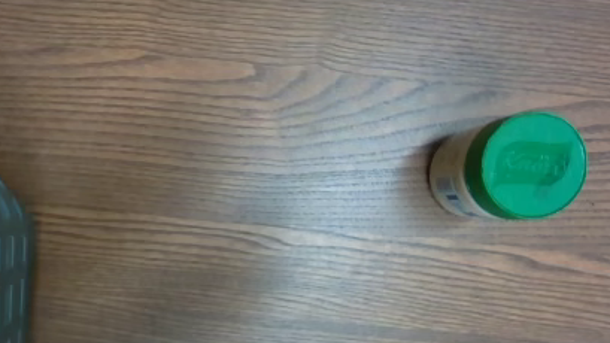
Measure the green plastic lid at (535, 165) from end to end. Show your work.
Actual size ≈ 7.0 cm
Edges: (466, 165), (586, 165)
Size in pixels = 586 - 466 = 120 px
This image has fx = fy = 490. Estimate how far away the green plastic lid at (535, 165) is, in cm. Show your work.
Distance = focal length × actual size / size in pixels = 490 × 7.0 / 120 = 28.6 cm
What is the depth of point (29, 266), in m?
0.356
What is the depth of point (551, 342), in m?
0.388
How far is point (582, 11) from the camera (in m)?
0.368
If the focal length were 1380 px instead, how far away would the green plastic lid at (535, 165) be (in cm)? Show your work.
Distance = focal length × actual size / size in pixels = 1380 × 7.0 / 120 = 80.5 cm
